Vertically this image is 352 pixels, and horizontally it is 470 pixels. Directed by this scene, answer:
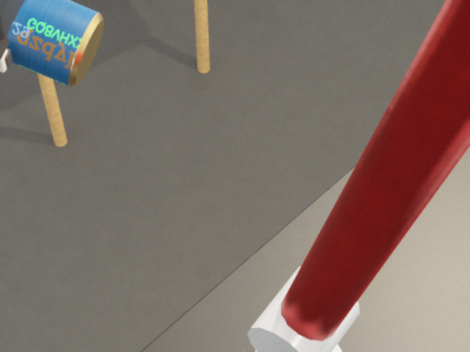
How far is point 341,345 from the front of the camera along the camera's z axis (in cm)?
105.6

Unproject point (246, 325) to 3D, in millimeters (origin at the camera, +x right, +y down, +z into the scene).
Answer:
(12, 155, 1069)

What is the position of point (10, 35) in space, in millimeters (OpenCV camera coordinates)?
(-180, -113, 828)

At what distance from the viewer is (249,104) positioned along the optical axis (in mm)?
2360

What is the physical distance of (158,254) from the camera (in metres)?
2.136

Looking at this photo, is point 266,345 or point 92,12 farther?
point 266,345

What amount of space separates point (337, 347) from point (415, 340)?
0.094 m

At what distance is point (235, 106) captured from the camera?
2.356 m

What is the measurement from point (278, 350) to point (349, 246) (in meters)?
0.213

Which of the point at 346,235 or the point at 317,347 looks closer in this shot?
the point at 346,235

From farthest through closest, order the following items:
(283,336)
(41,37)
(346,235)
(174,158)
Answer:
(174,158)
(283,336)
(41,37)
(346,235)

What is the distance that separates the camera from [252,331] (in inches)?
35.89

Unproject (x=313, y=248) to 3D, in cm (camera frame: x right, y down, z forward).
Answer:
(6.0, 5.6, 79.2)

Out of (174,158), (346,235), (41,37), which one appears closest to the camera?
(346,235)

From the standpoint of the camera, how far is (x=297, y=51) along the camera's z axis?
245.0 cm

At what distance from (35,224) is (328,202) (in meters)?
1.152

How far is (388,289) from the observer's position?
1092mm

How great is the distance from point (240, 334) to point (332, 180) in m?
1.203

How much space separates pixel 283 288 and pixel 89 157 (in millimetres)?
1405

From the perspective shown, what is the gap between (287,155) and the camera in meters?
2.277

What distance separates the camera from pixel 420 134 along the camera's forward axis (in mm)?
587

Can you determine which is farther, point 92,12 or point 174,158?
point 174,158

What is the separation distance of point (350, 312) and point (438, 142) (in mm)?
360
